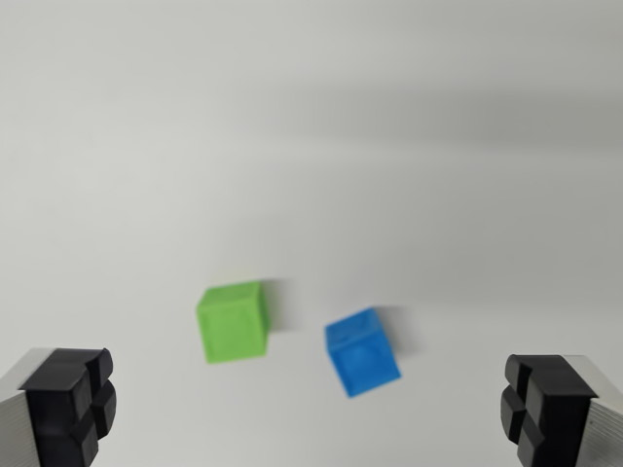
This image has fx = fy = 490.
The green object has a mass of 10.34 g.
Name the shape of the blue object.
A cube
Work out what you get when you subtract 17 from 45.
Subtracting 17 from 45 gives 28.
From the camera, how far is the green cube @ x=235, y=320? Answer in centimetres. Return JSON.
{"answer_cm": 43.3}
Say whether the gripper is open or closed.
The gripper is open.
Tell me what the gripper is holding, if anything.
Nothing at all
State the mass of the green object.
10.34 g
